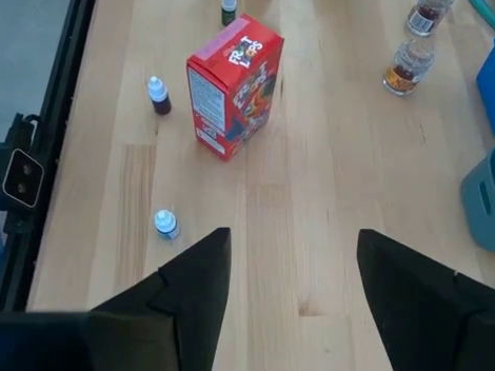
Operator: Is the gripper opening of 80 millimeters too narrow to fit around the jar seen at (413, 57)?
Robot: No.
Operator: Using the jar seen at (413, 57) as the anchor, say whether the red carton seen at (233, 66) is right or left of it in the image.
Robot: Left.
